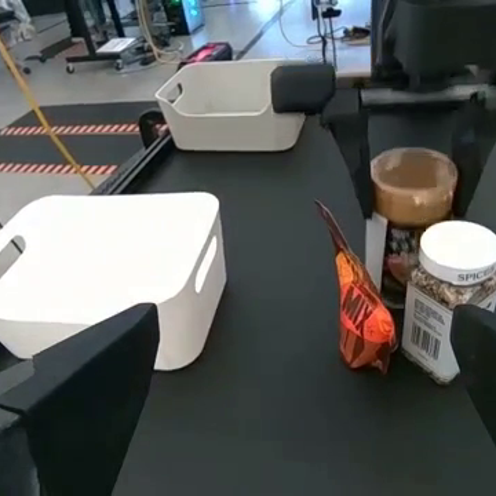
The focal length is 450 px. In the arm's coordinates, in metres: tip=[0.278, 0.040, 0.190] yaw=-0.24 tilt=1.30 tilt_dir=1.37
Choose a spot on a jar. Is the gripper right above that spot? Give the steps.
Jar: pixel (455, 277)
Where the gripper would land: below the picture
Error right in the picture: about 0.085 m
Error up in the picture: about 0.116 m
Picture right, in the arm's axes = (cos(yaw), sin(yaw)) = (cos(-0.24), sin(-0.24)) = (0.971, -0.238)
Picture up, in the arm's axes = (-sin(yaw), cos(yaw)) = (0.238, 0.971)
Move = error right * picture right + error up * picture up = 0.085 * (0.971, -0.238) + 0.116 * (0.238, 0.971) = (0.110, 0.092) m
Target = tip + move = (0.278, 0.040) + (0.110, 0.092) = (0.388, 0.132) m
Distance to move = sqrt(0.110^2 + 0.092^2) = 0.143 m
Lined up (within 0.02 m)? 0.143 >= 0.02, so no
